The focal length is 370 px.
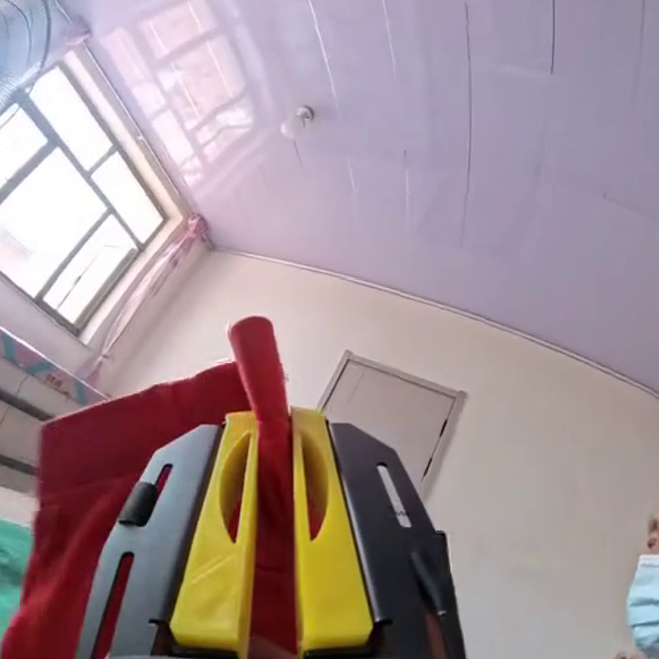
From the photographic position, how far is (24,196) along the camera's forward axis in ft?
10.611

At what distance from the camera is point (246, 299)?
16.326 ft

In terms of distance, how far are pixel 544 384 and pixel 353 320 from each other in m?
2.338

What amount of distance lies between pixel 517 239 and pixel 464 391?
1.649 meters

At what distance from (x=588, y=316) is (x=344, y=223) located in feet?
9.174

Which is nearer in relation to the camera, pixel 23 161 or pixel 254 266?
pixel 23 161

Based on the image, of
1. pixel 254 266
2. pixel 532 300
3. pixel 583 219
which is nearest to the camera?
pixel 583 219

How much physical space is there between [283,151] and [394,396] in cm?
281.9

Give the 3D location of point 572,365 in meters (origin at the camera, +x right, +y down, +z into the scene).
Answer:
(2.850, 0.270, 3.933)

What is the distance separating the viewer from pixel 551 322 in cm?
385.5

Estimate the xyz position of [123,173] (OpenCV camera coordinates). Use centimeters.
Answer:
(-256.7, -217.7, 431.4)

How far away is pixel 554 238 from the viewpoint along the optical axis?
3.126 meters

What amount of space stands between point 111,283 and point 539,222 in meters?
5.024

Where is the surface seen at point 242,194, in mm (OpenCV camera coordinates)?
(-1024, -1704, 4511)

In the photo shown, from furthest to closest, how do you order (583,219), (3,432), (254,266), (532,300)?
(254,266) → (532,300) → (583,219) → (3,432)

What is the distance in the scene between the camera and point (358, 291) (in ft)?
15.765

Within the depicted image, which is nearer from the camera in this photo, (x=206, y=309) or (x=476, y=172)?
(x=476, y=172)

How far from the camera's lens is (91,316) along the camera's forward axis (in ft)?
14.465

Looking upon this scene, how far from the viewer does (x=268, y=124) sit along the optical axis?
11.562 feet

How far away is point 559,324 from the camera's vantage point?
3.797 m

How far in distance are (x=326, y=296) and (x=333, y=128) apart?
6.872 ft

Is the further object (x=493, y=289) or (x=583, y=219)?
(x=493, y=289)

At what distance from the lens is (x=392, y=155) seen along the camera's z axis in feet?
10.784
